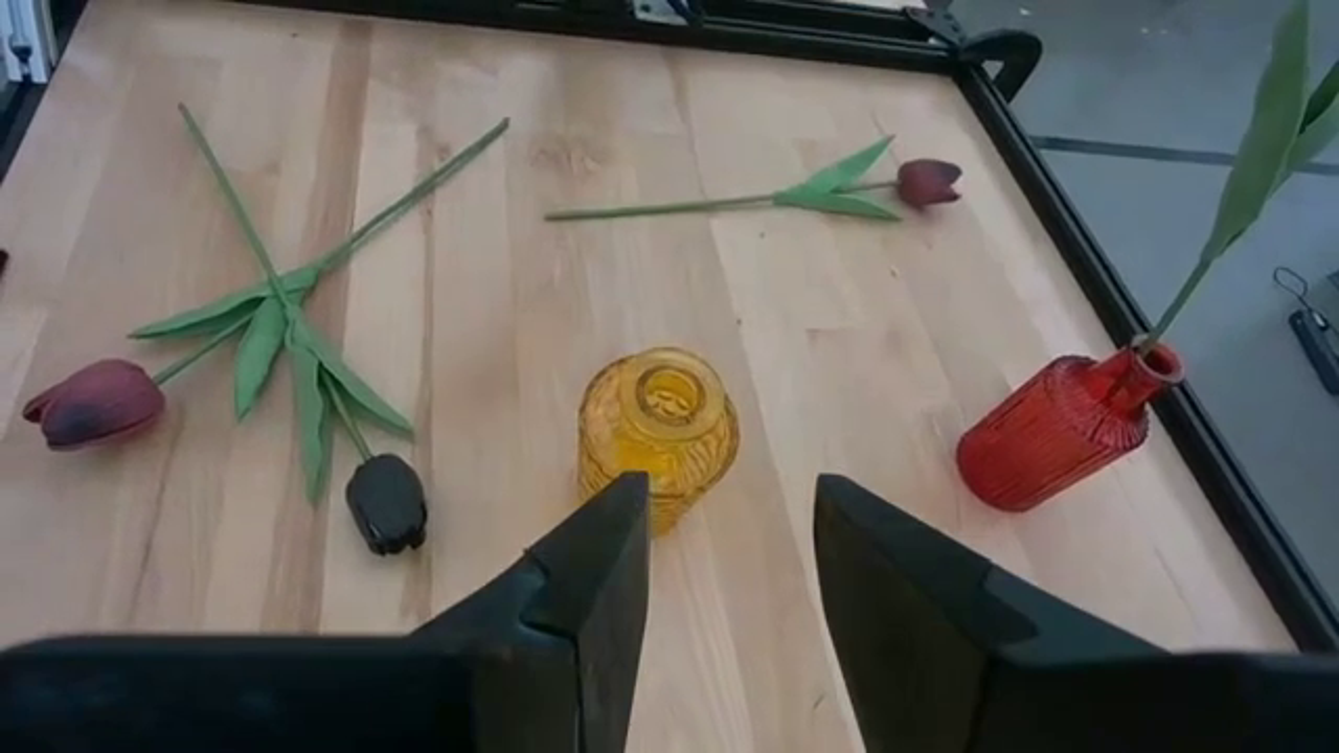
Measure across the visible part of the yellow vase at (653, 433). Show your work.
True size ≈ 6.8 cm
Opposite edges: (584, 399), (724, 469)
Size in pixels = sqrt((724 - 584)^2 + (469 - 399)^2) = 157 px
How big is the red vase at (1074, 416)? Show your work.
True size ≈ 13.0 cm
Opposite edges: (966, 480), (1177, 356)
Size in pixels = sqrt((1177 - 966)^2 + (480 - 356)^2) = 245 px
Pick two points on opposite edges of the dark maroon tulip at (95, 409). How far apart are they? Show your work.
True size ≈ 3.3 cm
Opposite edges: (77, 373), (111, 441)
Size in pixels = sqrt((111 - 77)^2 + (441 - 373)^2) = 76 px
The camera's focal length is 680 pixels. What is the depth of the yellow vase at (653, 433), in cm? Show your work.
Distance from the camera = focal length * true size / size in pixels = 680 * 6.8 / 157 = 29.5 cm
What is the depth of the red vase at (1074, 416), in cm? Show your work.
Distance from the camera = focal length * true size / size in pixels = 680 * 13.0 / 245 = 36.1 cm
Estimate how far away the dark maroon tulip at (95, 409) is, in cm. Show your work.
Distance from the camera = focal length * true size / size in pixels = 680 * 3.3 / 76 = 29.5 cm
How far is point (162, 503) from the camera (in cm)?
30.9
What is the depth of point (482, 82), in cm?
51.4
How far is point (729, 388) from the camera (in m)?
0.41
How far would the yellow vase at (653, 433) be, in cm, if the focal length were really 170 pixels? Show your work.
Distance from the camera = focal length * true size / size in pixels = 170 * 6.8 / 157 = 7.4 cm
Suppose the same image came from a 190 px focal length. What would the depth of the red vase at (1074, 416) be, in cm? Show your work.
Distance from the camera = focal length * true size / size in pixels = 190 * 13.0 / 245 = 10.1 cm
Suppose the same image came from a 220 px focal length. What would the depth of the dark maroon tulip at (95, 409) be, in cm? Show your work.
Distance from the camera = focal length * true size / size in pixels = 220 * 3.3 / 76 = 9.6 cm
